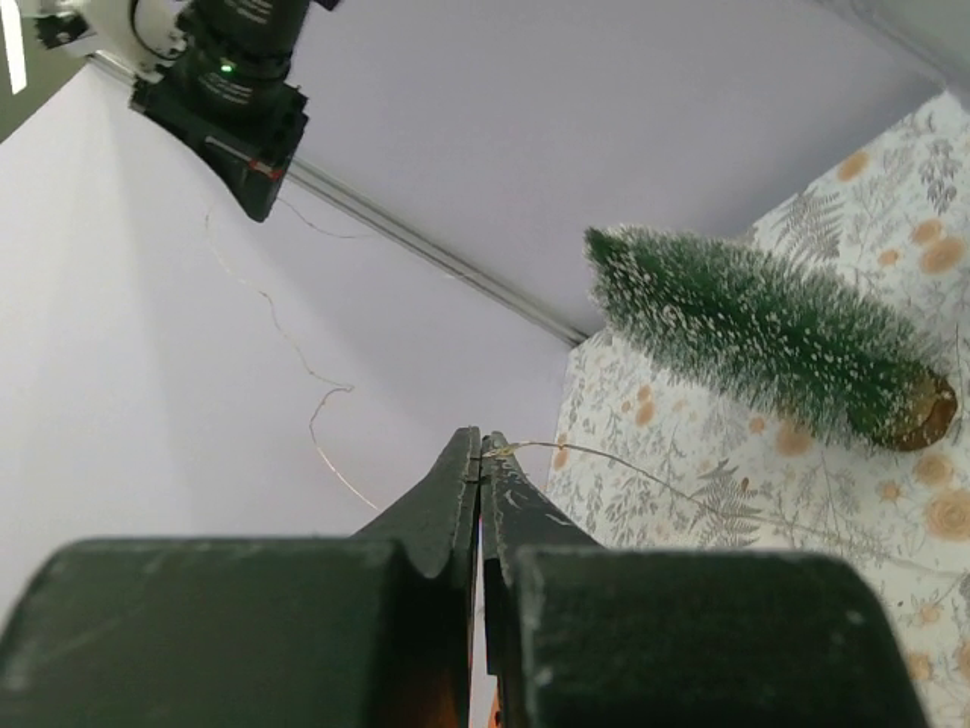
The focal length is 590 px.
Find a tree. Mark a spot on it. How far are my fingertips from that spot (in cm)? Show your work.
Where the fingertips would meet: at (479, 446), depth ≈ 14.9 cm
Tree: at (773, 332), depth ≈ 38.3 cm
Ahead = object depth - fingertip depth = 38.3 - 14.9 = 23.4 cm
Right of the fingertips ≈ 18.9 cm
Down from the fingertips ≈ -4.3 cm
Total distance = √(ahead² + right² + down²) = √(23.4² + 18.9² + (-4.3)²) = 30.4 cm
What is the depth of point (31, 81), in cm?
262.7
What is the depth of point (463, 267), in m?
1.09
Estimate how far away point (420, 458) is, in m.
0.91
